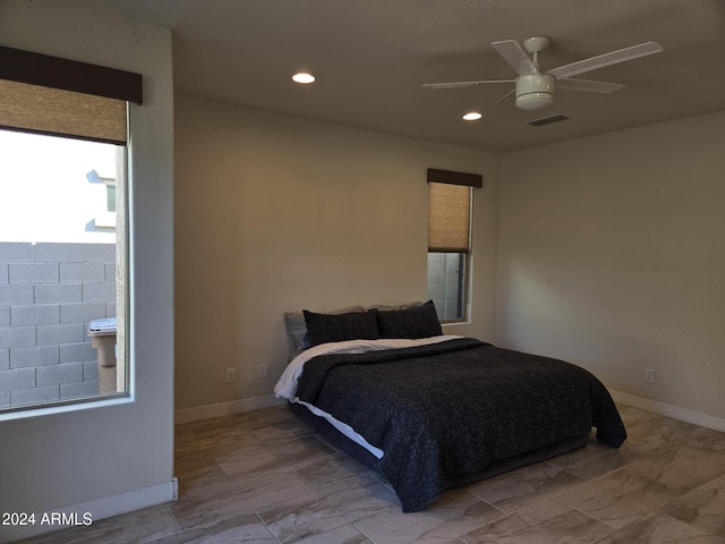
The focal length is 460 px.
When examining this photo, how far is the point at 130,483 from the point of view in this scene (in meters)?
2.38

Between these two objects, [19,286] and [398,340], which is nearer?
[19,286]

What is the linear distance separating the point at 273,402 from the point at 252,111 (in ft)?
8.17

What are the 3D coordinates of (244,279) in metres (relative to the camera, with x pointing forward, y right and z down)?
(3.83, -0.99, 0.06)

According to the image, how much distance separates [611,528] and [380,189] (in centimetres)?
325

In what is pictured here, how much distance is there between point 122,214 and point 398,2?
174 centimetres

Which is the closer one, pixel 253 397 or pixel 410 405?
pixel 410 405

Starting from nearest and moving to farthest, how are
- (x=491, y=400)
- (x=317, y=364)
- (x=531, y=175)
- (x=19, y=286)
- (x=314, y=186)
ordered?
(x=19, y=286) < (x=491, y=400) < (x=317, y=364) < (x=314, y=186) < (x=531, y=175)

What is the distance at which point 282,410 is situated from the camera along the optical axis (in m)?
3.91

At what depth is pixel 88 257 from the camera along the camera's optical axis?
7.86 ft

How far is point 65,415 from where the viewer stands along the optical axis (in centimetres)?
221

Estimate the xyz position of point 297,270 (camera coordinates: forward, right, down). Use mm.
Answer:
(4098, -583, -15)

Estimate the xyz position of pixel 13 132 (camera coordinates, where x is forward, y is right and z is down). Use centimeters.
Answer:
(216, -165, -66)

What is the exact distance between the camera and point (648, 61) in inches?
106

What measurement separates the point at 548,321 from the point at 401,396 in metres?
2.87

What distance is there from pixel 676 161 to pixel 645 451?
2395 millimetres

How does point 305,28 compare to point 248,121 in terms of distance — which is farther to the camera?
point 248,121

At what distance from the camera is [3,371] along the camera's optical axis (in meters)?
2.19

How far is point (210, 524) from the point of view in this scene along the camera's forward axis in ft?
7.57

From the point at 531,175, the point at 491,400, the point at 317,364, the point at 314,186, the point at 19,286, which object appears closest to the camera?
the point at 19,286

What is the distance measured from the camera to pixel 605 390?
3.31 metres

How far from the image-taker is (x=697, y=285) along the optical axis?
3.79m

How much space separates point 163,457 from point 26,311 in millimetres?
1015
